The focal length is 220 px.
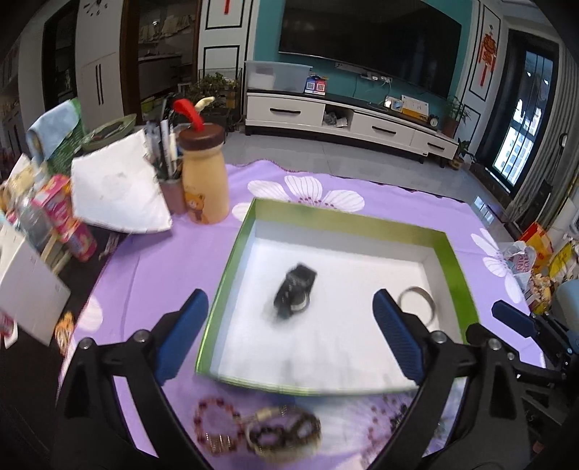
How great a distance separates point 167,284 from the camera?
9.56 inches

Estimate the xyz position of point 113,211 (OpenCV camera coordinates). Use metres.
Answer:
(-0.235, -0.024, 0.228)

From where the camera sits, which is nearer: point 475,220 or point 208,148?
point 208,148

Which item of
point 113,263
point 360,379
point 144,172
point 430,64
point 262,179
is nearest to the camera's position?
point 360,379

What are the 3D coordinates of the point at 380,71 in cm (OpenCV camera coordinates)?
(80.5, -140.2, 147.2)

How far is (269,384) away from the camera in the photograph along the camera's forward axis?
0.587ft

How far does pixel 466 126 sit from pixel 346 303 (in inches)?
107.54

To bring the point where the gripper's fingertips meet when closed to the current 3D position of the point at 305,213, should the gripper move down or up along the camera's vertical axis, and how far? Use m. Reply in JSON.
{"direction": "up", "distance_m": 0.055}

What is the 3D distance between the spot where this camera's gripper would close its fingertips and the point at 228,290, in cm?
9.2

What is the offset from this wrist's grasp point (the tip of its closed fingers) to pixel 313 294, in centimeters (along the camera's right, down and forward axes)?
(3.0, 4.4, 13.2)

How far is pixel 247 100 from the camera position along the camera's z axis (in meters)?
1.469

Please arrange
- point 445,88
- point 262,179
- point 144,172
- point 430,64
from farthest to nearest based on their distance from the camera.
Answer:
point 445,88 > point 430,64 > point 262,179 > point 144,172

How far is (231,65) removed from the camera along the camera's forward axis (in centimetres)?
148.9

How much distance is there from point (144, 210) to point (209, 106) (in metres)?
1.671

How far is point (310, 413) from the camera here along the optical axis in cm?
15.3

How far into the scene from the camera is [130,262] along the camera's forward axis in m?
0.251

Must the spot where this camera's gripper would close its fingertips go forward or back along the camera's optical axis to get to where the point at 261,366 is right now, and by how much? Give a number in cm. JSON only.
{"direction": "forward", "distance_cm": 6.1}

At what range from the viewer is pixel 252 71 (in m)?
1.329

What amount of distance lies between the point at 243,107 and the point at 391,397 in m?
1.991

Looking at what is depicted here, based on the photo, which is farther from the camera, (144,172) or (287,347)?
(144,172)

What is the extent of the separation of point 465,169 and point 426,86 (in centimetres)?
125.5

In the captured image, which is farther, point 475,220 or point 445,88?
point 445,88

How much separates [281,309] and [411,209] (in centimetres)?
36.3

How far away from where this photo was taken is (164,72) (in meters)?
2.285

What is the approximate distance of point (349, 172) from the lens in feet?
4.830

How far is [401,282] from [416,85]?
2.160 meters

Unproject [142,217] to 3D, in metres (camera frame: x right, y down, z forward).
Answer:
(-0.203, -0.016, 0.258)
